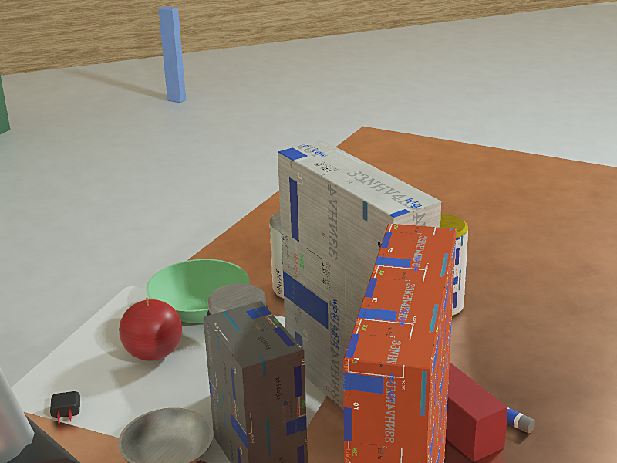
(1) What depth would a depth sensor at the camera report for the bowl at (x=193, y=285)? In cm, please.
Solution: 127.4 cm
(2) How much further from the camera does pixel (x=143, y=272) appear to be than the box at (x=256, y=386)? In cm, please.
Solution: 169.4 cm
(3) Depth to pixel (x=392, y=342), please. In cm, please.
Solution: 63.5 cm
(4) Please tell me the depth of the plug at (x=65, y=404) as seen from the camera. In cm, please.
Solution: 103.8 cm
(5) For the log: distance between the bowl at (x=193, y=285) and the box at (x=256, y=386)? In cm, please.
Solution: 42.2 cm
